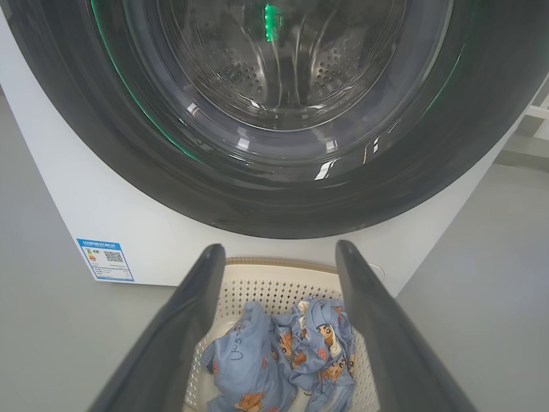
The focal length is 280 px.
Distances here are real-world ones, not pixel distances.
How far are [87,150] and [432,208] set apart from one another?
1.486 feet

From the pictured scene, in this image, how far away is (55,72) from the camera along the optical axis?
25.6 cm

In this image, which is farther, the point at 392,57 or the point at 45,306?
the point at 45,306

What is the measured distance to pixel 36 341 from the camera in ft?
1.466

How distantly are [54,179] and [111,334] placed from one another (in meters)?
0.264

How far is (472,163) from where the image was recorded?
0.282 meters

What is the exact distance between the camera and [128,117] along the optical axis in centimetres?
29.2

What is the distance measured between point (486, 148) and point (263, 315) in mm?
362

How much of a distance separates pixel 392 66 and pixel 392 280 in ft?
1.215

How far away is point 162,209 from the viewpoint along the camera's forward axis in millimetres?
394

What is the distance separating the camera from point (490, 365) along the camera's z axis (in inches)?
19.23

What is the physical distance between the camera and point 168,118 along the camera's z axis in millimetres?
309

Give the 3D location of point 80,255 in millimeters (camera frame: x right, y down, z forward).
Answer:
(-387, 99, 572)

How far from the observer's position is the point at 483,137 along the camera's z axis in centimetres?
26.5

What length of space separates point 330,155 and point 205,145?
151 mm

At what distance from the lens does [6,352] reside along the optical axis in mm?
428

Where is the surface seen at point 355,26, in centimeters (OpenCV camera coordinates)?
(8.4, -18.7, 28.2)

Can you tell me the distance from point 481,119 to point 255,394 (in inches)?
16.47

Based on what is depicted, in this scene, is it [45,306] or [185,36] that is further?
[45,306]

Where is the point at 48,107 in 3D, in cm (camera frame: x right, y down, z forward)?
(-24.3, -10.6, 30.2)
